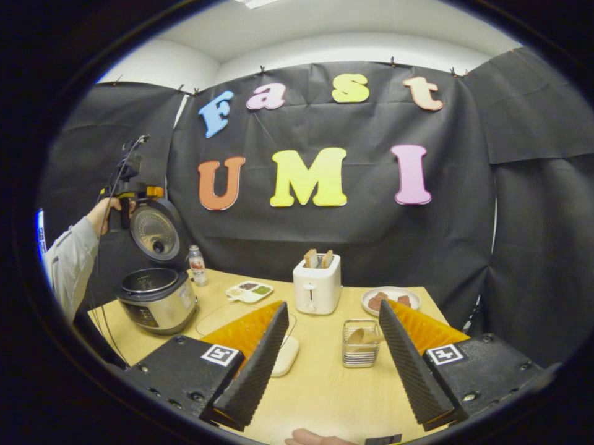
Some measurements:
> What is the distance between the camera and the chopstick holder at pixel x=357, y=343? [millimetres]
300 mm
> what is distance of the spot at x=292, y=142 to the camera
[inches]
34.7 in
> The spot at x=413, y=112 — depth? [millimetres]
683 mm
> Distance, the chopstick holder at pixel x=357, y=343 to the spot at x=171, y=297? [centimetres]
44.0 cm
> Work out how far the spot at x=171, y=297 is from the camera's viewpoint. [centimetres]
38.5 cm
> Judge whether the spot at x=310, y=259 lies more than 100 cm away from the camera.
no
